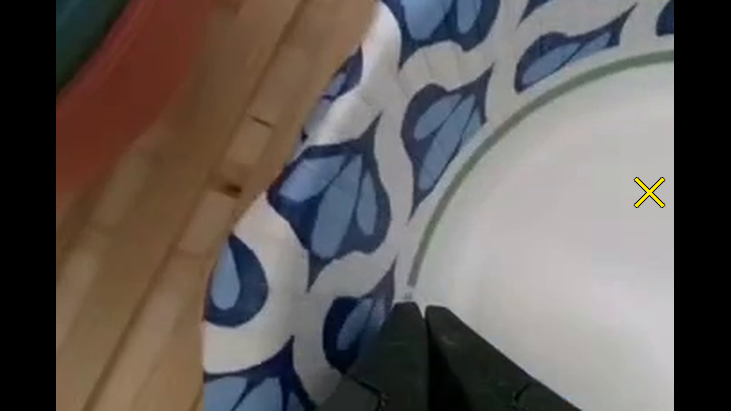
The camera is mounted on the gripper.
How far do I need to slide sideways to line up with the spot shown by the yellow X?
right 56 mm
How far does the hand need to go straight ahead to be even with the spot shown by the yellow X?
37 mm
